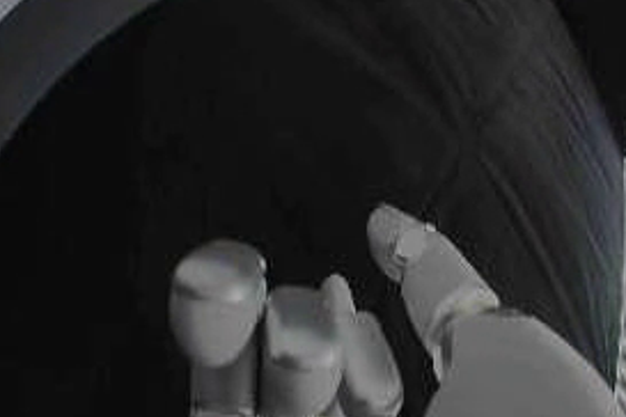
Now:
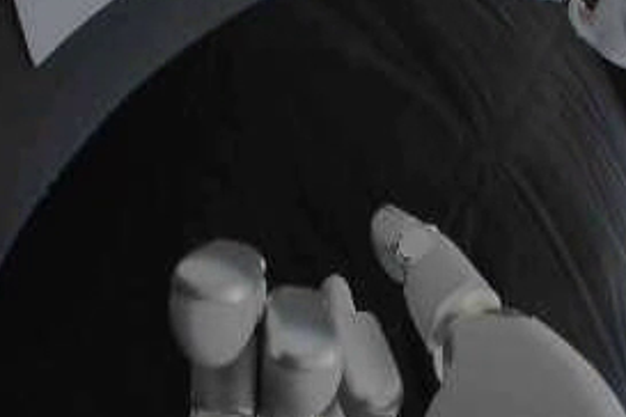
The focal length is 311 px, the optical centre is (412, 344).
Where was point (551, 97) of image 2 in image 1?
[531, 94]
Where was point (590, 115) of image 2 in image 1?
[570, 114]
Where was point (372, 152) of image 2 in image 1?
[341, 139]
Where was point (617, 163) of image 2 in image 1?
[597, 164]
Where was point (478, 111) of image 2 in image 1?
[454, 103]
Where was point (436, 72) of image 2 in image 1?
[412, 61]
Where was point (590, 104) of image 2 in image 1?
[570, 103]
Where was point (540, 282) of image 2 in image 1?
[513, 279]
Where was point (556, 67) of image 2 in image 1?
[537, 64]
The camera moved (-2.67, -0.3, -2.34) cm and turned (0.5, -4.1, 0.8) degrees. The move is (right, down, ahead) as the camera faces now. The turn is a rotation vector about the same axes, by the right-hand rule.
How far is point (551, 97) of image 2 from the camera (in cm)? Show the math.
Match in image 1: (531, 94)
Lens distortion: too large to triangulate
Depth by eye ≈ 120.2 cm
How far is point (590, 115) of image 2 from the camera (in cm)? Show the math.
Match in image 1: (570, 114)
Lens distortion: too large to triangulate
Depth by eye ≈ 145.1 cm
